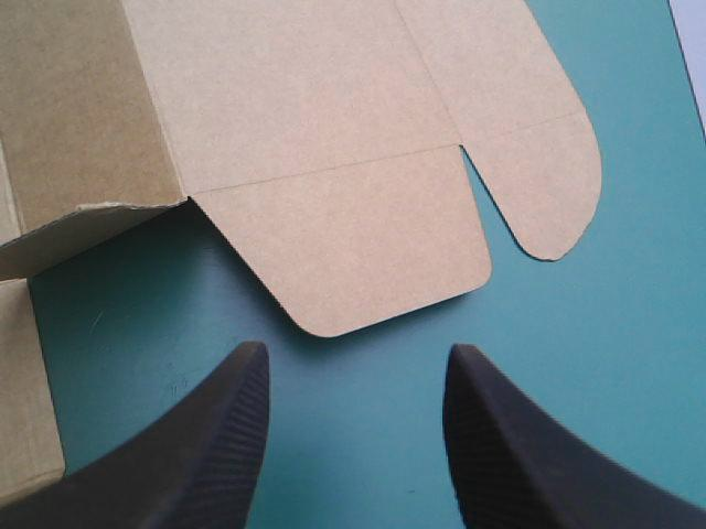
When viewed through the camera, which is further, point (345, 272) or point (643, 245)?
point (643, 245)

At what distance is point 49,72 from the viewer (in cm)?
33.4

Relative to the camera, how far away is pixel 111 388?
28.4cm

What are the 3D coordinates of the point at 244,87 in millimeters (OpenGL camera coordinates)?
(-67, 95, -342)

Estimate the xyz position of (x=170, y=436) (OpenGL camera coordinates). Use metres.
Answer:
(-0.027, -0.029, -0.080)

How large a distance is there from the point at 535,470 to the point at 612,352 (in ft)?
0.95

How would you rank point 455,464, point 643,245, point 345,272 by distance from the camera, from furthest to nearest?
1. point 643,245
2. point 345,272
3. point 455,464

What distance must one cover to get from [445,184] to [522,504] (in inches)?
11.14

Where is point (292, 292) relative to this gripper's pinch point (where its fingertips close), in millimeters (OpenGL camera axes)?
(-31, 5, -154)

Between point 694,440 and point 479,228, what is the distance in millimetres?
172

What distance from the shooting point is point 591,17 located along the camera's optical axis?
42.7 centimetres

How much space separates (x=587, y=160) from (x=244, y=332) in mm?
256

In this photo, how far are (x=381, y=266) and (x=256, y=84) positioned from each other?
0.14 meters

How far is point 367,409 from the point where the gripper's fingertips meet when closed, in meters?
0.18

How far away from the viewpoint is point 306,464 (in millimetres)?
283

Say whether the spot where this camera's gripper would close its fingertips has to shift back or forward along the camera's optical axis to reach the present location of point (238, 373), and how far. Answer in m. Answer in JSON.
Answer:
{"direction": "back", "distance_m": 0.022}

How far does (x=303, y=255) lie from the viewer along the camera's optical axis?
0.953 feet

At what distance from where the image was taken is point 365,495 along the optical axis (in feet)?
0.93

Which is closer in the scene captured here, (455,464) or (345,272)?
(455,464)

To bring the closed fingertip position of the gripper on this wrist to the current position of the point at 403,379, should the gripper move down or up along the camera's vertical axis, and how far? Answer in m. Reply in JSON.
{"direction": "down", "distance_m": 0.047}

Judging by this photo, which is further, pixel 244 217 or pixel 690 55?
pixel 690 55

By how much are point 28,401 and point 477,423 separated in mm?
261

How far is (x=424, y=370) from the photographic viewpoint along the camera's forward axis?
30.9 centimetres

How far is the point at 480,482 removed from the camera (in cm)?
9.6

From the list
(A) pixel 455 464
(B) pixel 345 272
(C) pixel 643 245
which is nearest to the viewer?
(A) pixel 455 464

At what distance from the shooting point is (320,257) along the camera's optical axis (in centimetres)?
29.3

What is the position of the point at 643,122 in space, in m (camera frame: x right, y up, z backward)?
(0.210, 0.084, -0.396)
